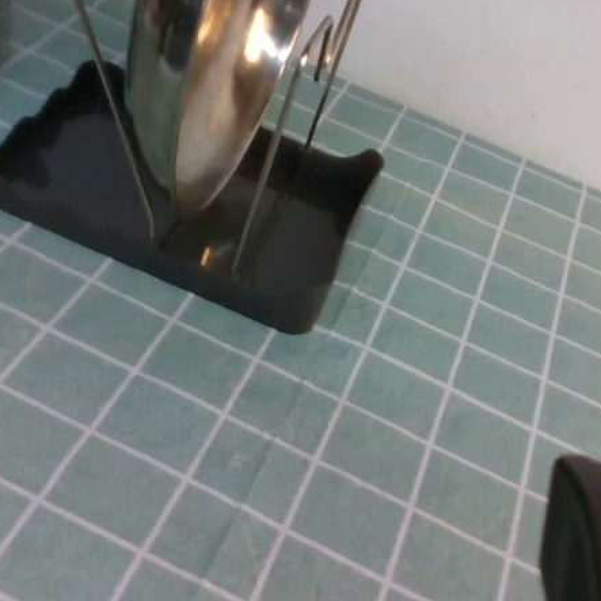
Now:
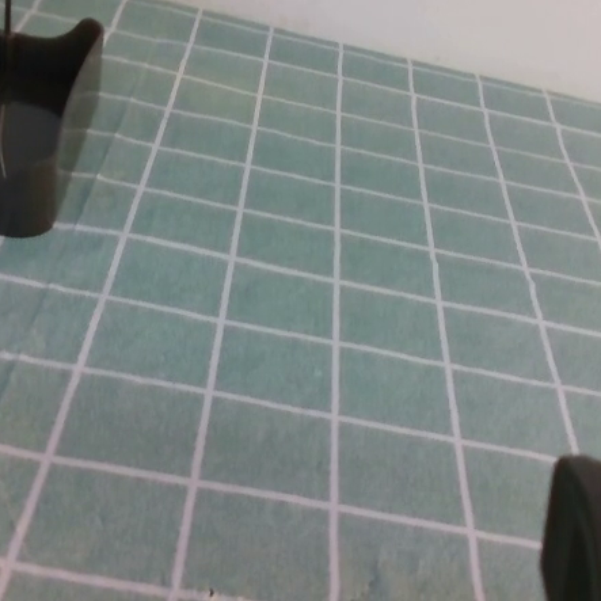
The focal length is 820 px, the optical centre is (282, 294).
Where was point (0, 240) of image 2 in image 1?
[273, 333]
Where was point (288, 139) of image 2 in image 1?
[517, 278]
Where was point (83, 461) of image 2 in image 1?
[309, 541]
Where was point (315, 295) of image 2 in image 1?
[513, 439]
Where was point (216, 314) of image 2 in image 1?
[427, 437]
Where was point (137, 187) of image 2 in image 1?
[382, 304]
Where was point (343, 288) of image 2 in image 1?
[539, 438]
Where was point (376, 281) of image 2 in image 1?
[569, 438]
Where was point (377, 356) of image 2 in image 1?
hidden
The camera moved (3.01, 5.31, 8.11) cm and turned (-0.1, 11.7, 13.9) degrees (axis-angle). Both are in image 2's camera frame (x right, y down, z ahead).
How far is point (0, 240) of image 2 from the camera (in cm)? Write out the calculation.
Same point in image 1: (273, 333)
Lens distortion: small
With the camera's turn undone = (273, 333) rotated by (0.1, -11.7, -13.9) degrees = (114, 354)
Parallax in x = 114 - 0 = 114 px
Pixels from centre = 114 - 282 = -168 px
Depth = (focal length * move right - pixels from centre * move ahead) / parallax = (820 * 3.01 - (-168) * 8.11) / 114 = (2468.2 - (-1362.48)) / 114 = 3830.68 / 114 = 33.6 cm
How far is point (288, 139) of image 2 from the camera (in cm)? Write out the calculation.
Same point in image 1: (517, 278)
Lens distortion: small
With the camera's turn undone = (517, 278) rotated by (0.1, -11.7, -13.9) degrees = (335, 243)
Parallax in y = 243 - 139 = 104 px
Pixels from centre = 243 - 294 = -51 px
Depth = (focal length * move down - pixels from centre * move ahead) / parallax = (820 * 5.31 - (-51) * 8.11) / 104 = (4354.2 - (-413.61)) / 104 = 4767.81 / 104 = 45.8 cm
